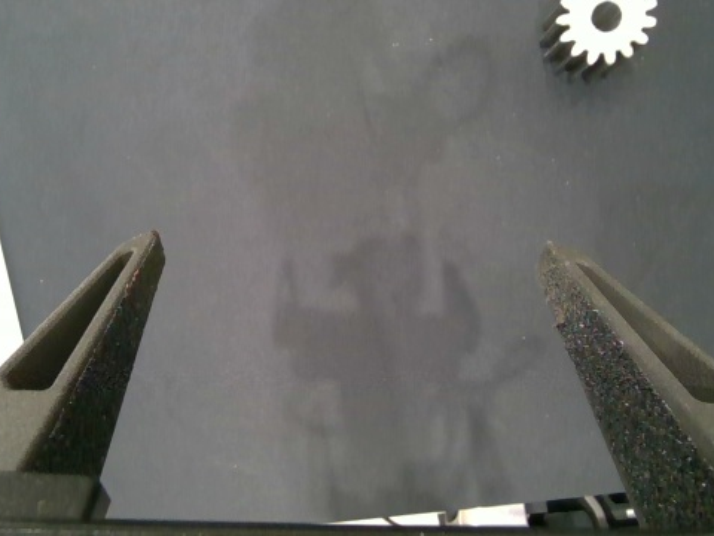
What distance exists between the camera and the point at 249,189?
0.320 metres

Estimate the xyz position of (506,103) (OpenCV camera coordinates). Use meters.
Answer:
(0.092, -0.103, 0.310)

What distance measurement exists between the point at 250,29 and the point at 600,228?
25.7 centimetres

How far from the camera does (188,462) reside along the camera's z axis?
33.9cm

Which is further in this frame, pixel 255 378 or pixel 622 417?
pixel 255 378

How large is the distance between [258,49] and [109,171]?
132 millimetres

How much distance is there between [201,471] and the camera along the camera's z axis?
1.111ft

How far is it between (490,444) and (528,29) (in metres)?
0.266

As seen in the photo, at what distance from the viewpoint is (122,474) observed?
34.1 cm

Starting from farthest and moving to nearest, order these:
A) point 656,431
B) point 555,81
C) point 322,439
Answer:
1. point 322,439
2. point 555,81
3. point 656,431

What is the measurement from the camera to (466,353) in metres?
0.325

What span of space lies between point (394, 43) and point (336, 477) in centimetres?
29.2

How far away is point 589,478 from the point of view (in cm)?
32.9

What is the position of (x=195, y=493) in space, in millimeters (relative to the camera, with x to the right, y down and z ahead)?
(-118, 164, 340)

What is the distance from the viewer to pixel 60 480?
2.33 inches

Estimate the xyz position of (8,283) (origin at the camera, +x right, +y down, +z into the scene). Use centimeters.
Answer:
(-25.7, 1.2, 33.0)

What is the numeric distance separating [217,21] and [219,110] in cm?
5.8

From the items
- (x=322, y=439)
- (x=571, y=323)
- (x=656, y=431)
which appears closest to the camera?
(x=656, y=431)

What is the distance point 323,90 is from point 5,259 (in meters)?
0.261

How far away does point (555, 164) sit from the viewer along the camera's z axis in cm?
31.2

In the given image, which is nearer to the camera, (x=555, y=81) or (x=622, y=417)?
(x=622, y=417)

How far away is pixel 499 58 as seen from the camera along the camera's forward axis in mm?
308

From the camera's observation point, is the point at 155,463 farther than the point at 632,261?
Yes
